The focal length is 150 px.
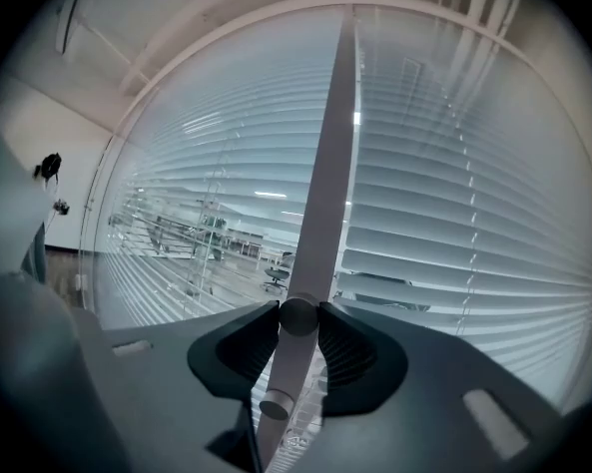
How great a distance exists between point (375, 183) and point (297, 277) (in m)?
0.119

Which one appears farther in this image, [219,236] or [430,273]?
[219,236]

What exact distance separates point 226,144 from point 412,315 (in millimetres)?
354

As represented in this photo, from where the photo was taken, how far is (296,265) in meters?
0.123

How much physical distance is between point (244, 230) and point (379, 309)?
7.04 inches

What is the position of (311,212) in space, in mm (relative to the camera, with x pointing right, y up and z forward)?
(13, 20, 121)

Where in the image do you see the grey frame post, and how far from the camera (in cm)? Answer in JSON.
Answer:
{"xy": [329, 160], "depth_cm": 12.6}

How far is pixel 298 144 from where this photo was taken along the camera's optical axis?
17.7cm

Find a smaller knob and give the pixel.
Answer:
(273, 409)

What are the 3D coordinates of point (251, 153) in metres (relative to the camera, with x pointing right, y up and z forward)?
(-0.068, 0.124, 0.205)

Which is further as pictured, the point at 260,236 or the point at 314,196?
the point at 260,236

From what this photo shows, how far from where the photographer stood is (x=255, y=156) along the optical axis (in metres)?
0.201

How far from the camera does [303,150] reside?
0.173 meters

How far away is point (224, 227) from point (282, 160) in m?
0.124

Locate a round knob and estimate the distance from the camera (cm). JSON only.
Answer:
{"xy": [296, 316], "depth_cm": 10.2}

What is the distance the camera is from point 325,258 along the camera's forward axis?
11.4cm

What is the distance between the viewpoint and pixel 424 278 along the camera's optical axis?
113 mm

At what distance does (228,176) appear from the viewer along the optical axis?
0.216 m

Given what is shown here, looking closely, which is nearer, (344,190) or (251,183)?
(344,190)

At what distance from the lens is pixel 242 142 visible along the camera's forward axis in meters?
0.216
